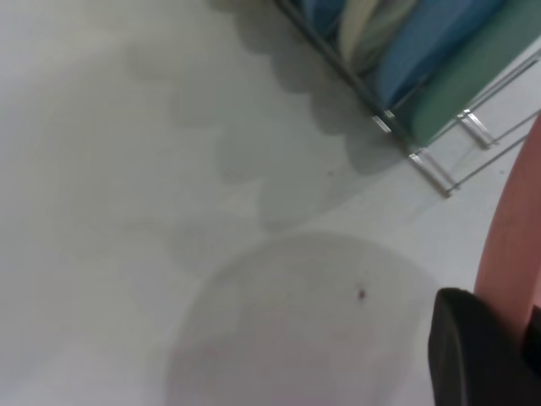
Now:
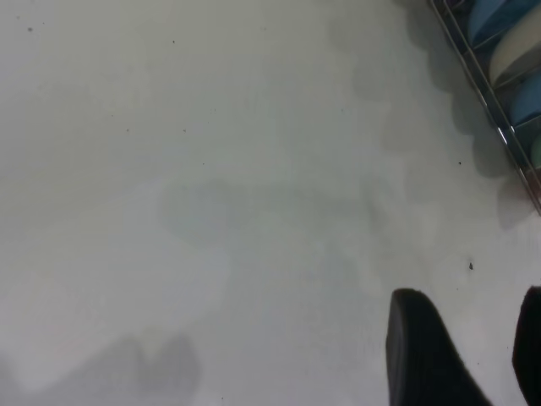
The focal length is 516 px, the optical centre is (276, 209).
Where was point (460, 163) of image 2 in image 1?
[333, 168]
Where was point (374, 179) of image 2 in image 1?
[215, 218]
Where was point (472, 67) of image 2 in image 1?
[326, 57]
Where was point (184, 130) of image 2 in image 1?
out of view
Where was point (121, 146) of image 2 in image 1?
out of view
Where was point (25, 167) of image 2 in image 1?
out of view
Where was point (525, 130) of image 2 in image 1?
[401, 112]
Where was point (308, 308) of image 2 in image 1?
out of view
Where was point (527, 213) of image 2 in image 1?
[430, 202]
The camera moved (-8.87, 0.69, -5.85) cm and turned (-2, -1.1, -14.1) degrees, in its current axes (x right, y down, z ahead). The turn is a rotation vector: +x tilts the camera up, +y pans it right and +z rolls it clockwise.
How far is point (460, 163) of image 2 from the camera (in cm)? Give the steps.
Match in image 1: (333, 168)
Lens distortion: small
Corrected for the turn = (333, 168) rotated by (2, 1.1, 14.1) degrees = (354, 166)
Shift in x = 354 - 460 = -106 px
Pixels from centre = 354 - 276 = 78 px
Depth = (focal length × move right - pixels from centre × move ahead) / shift = (516 × (-8.87) - 78 × (-5.85)) / (-106) = (-4576.92 - (-456.3)) / (-106) = -4120.62 / (-106) = 38.9 cm
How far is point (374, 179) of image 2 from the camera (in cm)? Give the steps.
Match in image 1: (215, 218)
Lens distortion: small
Corrected for the turn = (215, 218) rotated by (2, 1.1, 14.1) degrees = (227, 186)
Shift in x = 227 - 374 = -147 px
Pixels from centre = 227 - 276 = -49 px
Depth = (focal length × move right - pixels from centre × move ahead) / shift = (516 × (-8.87) - (-49) × (-5.85)) / (-147) = (-4576.92 - 286.65) / (-147) = -4863.57 / (-147) = 33.1 cm
